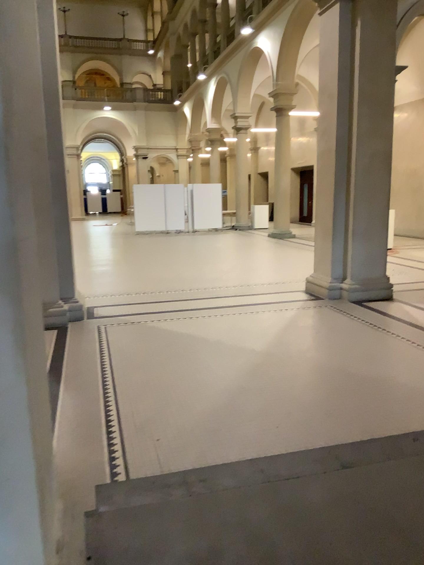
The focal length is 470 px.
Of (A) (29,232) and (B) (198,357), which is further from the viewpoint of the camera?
(B) (198,357)

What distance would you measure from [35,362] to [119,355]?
9.98 feet

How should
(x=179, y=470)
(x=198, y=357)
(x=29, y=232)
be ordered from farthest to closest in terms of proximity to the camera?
1. (x=198, y=357)
2. (x=179, y=470)
3. (x=29, y=232)

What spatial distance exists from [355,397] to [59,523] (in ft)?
7.69

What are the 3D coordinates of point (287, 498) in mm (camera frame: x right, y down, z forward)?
(379, 1111, 2334)

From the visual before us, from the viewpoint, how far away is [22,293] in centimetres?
128

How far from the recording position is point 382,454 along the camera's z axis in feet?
8.89

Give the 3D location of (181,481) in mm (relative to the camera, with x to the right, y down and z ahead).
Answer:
(-159, 1086, 2479)

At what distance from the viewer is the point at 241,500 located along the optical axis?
2.32 m

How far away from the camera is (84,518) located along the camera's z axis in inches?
87.5

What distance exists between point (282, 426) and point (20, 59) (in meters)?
2.56

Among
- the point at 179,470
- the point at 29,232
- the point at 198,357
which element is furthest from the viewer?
the point at 198,357

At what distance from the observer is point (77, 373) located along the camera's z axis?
158 inches

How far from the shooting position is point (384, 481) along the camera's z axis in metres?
2.46

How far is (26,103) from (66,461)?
6.94ft

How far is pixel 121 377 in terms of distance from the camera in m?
3.88

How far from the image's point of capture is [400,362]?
13.7ft

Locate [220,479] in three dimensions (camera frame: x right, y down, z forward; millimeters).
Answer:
(52, 1082, 2496)

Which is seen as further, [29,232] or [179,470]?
[179,470]

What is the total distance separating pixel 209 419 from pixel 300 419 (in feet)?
1.98

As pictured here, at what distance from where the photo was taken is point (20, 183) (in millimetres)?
1262

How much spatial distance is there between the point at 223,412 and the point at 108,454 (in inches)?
33.3
